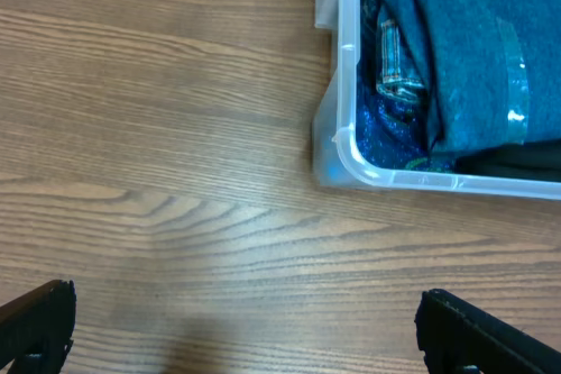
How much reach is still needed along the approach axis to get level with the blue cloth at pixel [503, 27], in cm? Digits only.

20.4

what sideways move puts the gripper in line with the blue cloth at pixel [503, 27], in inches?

right: 7.1

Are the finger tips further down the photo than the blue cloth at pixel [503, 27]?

yes

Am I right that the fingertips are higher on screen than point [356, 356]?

yes

